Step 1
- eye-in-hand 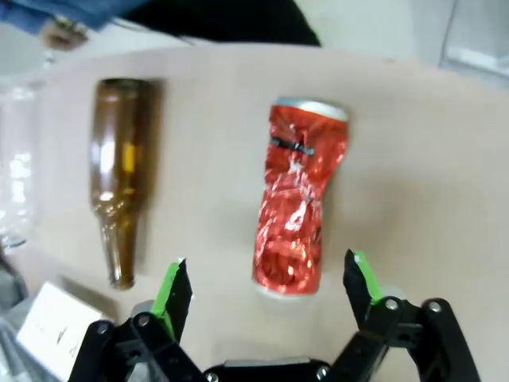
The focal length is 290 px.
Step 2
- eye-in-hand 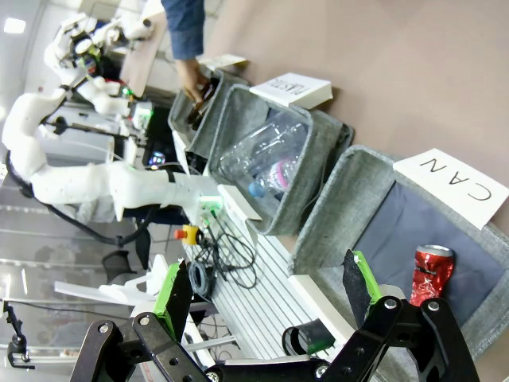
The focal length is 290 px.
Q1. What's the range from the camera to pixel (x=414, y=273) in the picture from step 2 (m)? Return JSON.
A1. {"result_m": 0.328}

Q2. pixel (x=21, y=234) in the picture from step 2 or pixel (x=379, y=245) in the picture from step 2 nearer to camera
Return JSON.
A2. {"result": "pixel (x=379, y=245) in the picture from step 2"}

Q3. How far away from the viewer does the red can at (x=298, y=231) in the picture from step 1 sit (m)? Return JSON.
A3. {"result_m": 0.168}

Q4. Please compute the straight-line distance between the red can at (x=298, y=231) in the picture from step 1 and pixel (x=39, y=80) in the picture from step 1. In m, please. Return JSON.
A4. {"result_m": 0.355}

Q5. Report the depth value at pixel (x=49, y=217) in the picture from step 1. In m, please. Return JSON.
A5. {"result_m": 0.290}

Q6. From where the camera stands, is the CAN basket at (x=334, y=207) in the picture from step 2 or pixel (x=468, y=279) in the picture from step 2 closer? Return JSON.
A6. {"result": "pixel (x=468, y=279) in the picture from step 2"}

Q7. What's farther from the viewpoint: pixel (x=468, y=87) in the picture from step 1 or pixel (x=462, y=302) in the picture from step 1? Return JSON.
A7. {"result": "pixel (x=462, y=302) in the picture from step 1"}

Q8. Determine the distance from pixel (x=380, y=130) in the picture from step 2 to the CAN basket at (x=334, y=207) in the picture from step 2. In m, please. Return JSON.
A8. {"result_m": 0.148}

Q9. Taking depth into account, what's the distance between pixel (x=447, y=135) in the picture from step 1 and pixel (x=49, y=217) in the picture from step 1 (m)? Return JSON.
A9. {"result_m": 0.410}

